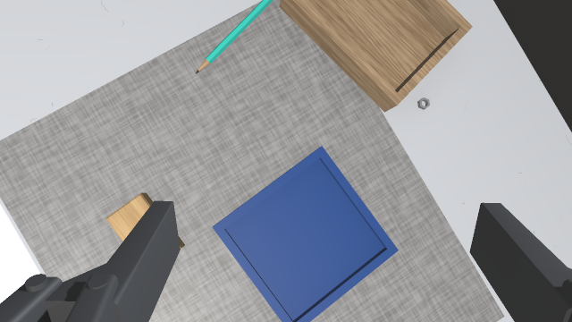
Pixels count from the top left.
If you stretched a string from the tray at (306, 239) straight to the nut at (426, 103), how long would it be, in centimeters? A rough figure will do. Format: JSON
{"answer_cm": 17}
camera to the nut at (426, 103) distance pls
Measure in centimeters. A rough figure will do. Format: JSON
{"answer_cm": 38}
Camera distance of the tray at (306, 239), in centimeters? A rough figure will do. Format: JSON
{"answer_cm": 35}
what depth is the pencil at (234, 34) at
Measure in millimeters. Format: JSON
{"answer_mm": 357}
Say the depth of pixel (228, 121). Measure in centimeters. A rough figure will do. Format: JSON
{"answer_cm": 36}
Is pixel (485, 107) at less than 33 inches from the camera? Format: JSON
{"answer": true}
